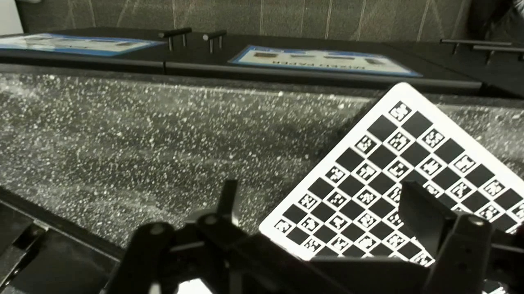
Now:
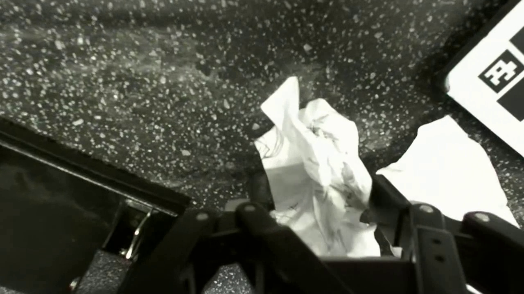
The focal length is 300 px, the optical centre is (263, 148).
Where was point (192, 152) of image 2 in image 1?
hidden
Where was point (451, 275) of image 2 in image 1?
on the gripper
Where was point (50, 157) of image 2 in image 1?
[84, 240]
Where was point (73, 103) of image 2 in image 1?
[98, 215]
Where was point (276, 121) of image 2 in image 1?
hidden
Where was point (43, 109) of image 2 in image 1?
[84, 216]
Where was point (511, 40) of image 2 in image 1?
[283, 214]
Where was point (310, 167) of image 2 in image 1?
hidden
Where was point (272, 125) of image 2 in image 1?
hidden
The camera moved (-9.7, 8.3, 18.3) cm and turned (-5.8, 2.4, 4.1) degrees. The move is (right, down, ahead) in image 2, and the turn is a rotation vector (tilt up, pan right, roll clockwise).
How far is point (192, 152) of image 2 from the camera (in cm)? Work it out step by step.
Same point in image 1: hidden, so can't triangulate
Depth by eye ~ 18.4 cm
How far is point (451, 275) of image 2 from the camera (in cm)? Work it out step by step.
Same point in image 1: it moves with the camera, so can't triangulate
Depth by eye ~ 7.9 cm
